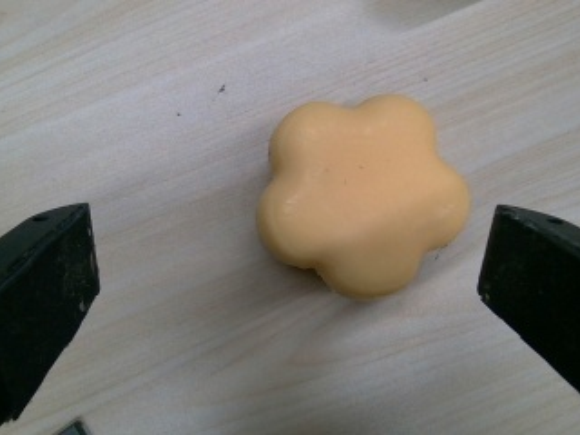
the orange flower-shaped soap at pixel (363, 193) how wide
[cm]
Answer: I'd put it at 6.3 centimeters.
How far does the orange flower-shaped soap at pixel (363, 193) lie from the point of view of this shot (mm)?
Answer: The orange flower-shaped soap at pixel (363, 193) sits about 116 millimeters away.
